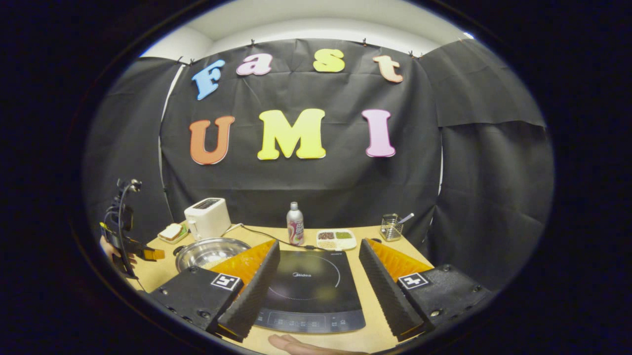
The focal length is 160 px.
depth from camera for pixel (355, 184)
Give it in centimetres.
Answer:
Close to 82 cm.
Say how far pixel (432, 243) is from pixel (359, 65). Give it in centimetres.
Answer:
roughly 141 cm
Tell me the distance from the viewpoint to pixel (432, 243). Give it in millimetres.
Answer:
Depth: 776 mm.
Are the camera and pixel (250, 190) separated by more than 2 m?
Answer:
no
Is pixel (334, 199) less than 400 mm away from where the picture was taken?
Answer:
no
